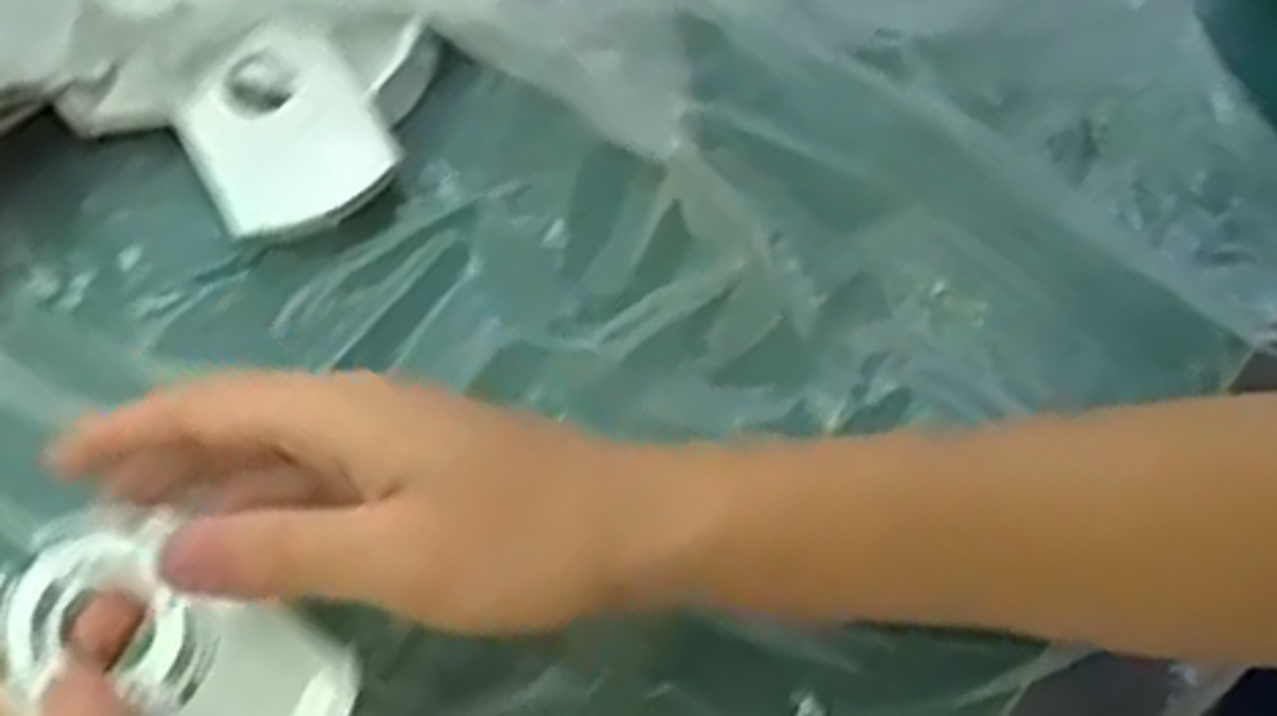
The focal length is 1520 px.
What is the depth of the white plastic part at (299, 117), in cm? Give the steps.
Edges: (236, 43), (335, 222)
Real size ≈ 6.9 cm
Size in pixels = √((335 - 236)² + (222 - 43)²) = 205 px
Depth = focal length × real size / size in pixels = 1520 × 6.9 / 205 = 51.2 cm
